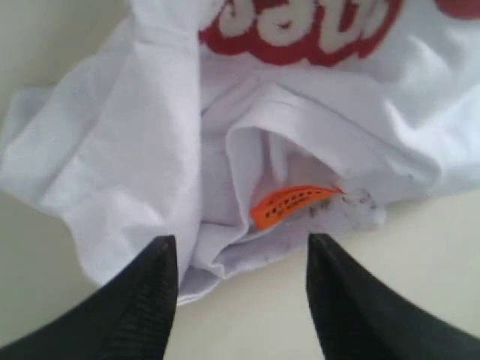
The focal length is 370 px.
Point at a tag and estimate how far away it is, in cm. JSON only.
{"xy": [292, 203], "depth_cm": 22.3}
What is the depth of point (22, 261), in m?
0.22
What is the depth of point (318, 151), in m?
0.21
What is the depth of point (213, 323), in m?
0.24
